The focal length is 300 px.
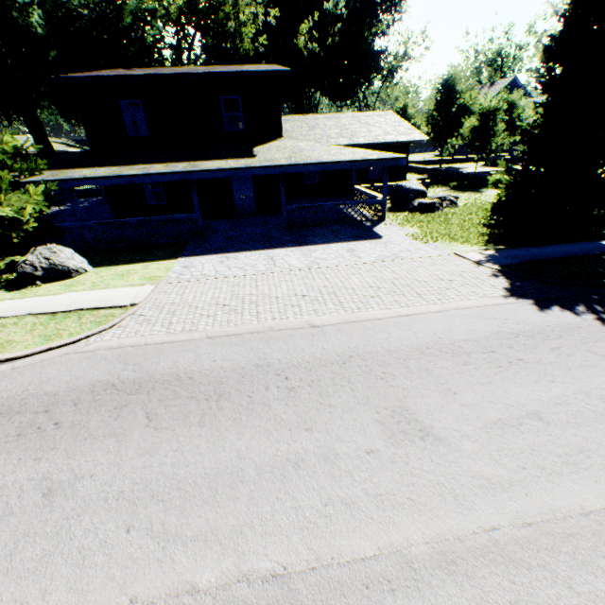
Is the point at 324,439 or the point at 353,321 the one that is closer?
the point at 324,439

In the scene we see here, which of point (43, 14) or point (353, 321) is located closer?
point (353, 321)

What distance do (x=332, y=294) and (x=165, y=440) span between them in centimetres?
522

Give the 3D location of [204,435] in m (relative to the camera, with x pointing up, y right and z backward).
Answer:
(-1.96, -1.45, -4.47)

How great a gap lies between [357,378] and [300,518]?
2452 millimetres

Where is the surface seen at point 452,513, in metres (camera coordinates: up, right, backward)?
(-2.37, 1.68, -3.40)

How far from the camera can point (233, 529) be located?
3359 mm

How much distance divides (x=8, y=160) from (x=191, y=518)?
13081 millimetres

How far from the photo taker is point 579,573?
289 cm

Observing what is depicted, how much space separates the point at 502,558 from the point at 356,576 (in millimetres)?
1473

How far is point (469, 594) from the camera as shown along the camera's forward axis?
2799 millimetres

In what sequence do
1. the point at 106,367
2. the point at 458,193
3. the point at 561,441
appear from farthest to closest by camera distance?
the point at 458,193 > the point at 106,367 > the point at 561,441

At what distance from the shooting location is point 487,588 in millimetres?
2828

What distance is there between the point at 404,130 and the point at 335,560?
1025 inches

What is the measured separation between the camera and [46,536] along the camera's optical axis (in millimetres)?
3387

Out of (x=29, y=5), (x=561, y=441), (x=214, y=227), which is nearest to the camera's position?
(x=561, y=441)

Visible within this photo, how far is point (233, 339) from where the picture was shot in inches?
261

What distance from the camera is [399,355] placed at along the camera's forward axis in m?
5.86

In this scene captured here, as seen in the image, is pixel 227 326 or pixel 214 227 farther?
pixel 214 227

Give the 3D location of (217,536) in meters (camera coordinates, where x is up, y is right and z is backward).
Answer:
(-2.56, -0.93, -3.31)

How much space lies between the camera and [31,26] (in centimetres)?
2370

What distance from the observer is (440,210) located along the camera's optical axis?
16.6 metres

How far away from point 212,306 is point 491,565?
701 cm
